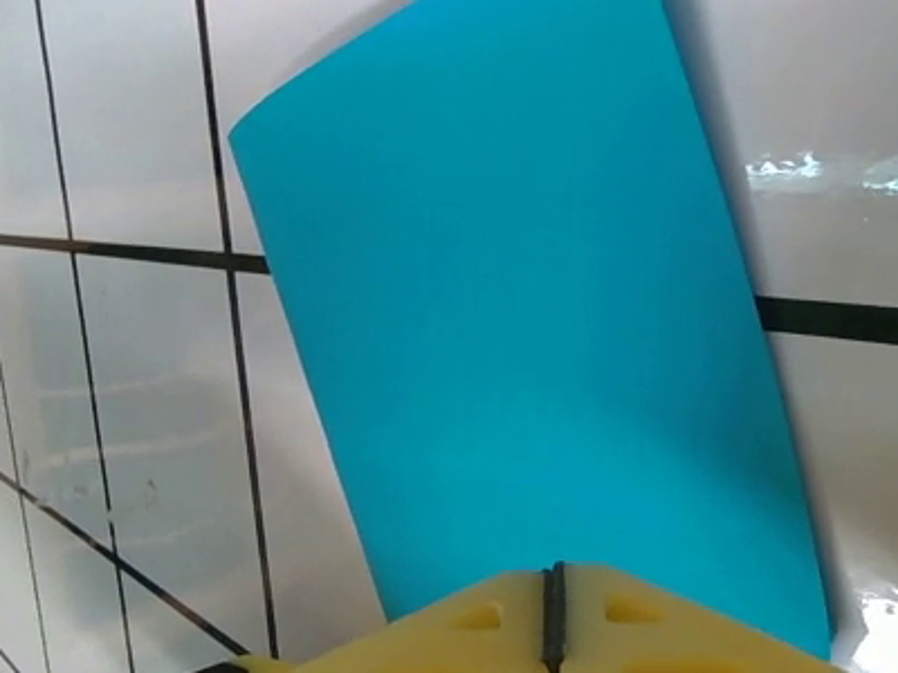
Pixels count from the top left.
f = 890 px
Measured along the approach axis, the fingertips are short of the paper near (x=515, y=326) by 47 mm.
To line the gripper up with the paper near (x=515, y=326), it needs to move 5 mm left.
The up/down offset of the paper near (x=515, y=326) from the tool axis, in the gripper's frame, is 9 mm up.
